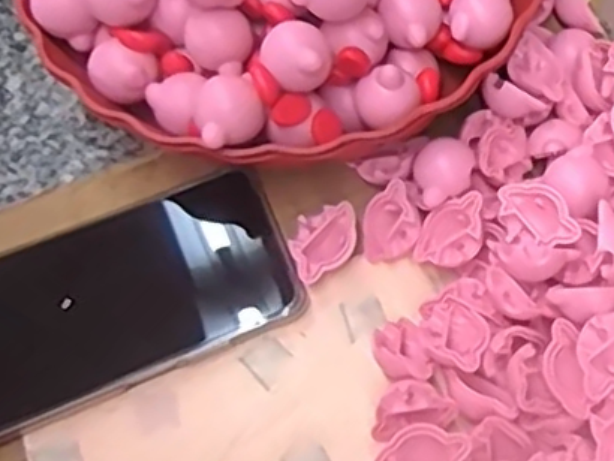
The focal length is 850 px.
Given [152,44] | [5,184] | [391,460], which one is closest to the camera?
[391,460]

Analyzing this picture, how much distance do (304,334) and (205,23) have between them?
0.139m

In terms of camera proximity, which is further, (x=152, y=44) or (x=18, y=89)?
(x=18, y=89)

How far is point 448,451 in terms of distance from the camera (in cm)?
33.6

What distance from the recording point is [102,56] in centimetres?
38.2

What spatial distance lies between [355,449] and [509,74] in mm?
179

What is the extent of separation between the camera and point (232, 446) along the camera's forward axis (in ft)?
1.186

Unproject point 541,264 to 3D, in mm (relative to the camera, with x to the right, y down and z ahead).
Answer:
(93, 14, 330)

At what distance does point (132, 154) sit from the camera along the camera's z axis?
0.423 meters

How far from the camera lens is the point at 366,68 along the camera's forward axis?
1.173 feet

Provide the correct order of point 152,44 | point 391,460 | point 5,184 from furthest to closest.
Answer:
point 5,184
point 152,44
point 391,460

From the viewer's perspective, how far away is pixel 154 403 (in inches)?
14.65

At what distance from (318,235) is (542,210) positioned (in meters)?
0.100

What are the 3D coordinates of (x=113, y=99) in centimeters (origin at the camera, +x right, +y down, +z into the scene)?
(-8.2, -5.7, 38.6)

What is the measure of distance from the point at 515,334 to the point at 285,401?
0.101m

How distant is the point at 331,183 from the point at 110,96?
10.3cm

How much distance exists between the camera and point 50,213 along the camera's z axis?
0.406 m

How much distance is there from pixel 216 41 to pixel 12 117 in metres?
0.126

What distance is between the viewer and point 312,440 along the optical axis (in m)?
0.361

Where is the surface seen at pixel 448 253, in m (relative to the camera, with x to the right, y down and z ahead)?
(0.061, 0.010, 0.365)

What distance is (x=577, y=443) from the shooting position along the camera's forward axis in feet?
1.091

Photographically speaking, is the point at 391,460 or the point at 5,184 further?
the point at 5,184

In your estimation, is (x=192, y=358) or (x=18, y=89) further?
(x=18, y=89)
